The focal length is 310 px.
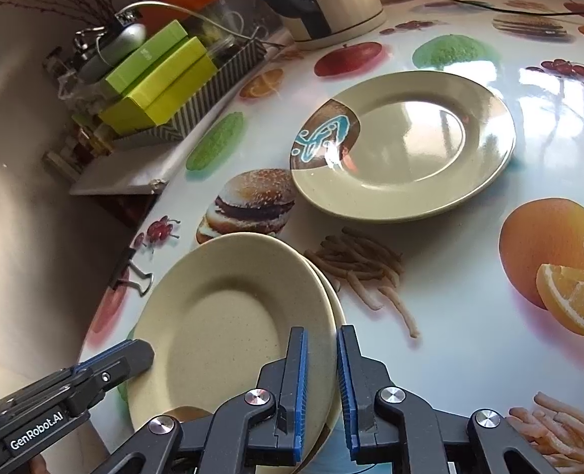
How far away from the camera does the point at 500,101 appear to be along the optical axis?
149mm

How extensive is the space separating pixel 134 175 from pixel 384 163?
1.350ft

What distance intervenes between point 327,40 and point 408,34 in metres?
0.110

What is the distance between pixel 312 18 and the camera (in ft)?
1.067

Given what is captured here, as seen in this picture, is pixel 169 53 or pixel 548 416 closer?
pixel 548 416

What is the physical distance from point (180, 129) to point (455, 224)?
379 millimetres

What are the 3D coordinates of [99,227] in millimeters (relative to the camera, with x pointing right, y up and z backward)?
(-671, 40, -926)

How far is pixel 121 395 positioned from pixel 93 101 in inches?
30.15

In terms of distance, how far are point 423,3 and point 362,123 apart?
337 mm

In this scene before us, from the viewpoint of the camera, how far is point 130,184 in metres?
0.428

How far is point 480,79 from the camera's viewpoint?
19.3 centimetres

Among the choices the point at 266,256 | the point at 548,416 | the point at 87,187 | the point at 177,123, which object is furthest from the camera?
the point at 87,187

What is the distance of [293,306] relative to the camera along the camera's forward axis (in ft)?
0.467

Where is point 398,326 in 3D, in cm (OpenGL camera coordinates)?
(4.9, -4.2, -13.3)

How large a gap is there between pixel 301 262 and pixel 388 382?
74mm

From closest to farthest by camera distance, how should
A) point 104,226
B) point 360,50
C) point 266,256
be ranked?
point 266,256
point 360,50
point 104,226

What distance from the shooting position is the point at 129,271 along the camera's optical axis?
288 millimetres

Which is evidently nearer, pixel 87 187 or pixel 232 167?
pixel 232 167

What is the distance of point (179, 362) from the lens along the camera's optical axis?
0.170 meters

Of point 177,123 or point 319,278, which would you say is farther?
point 177,123

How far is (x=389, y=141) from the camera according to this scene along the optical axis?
19.0 cm

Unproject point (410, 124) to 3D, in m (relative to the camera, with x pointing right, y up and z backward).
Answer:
(0.079, 0.078, -0.190)

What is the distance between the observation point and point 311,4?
0.985 ft
